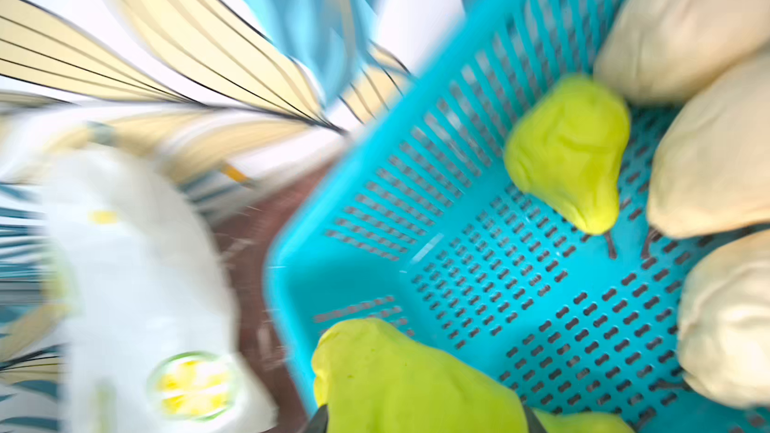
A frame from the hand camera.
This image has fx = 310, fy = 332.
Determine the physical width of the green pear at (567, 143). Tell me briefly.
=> The green pear at (567, 143) is roughly 6.5 centimeters across.
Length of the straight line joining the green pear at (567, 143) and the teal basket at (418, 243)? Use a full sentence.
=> The teal basket at (418, 243) lies at a distance from the green pear at (567, 143) of about 13.7 centimeters.
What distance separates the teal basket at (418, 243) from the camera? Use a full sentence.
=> From where the picture was taken, the teal basket at (418, 243) is about 27.1 centimeters away.
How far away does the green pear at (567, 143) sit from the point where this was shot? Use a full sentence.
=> Measured from the camera, the green pear at (567, 143) is 18.0 centimeters away.
